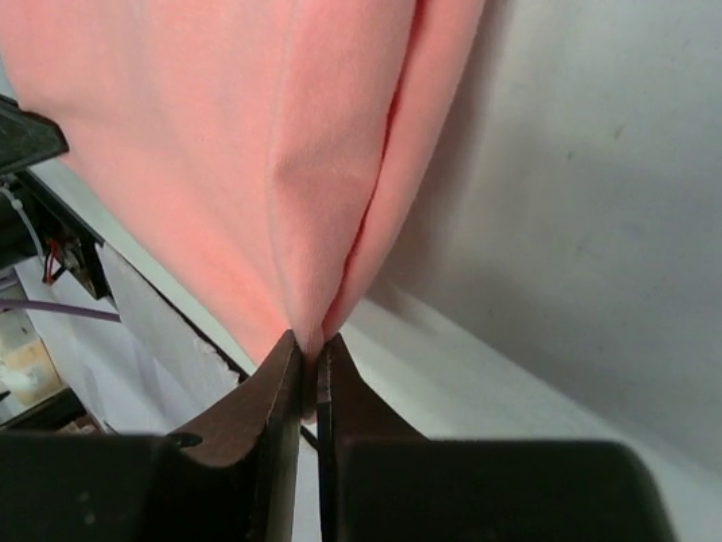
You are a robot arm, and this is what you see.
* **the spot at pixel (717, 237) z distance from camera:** 10 cm
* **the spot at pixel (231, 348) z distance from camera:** 29 cm
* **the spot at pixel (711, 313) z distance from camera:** 10 cm
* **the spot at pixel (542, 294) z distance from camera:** 13 cm
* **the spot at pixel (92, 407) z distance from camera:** 83 cm
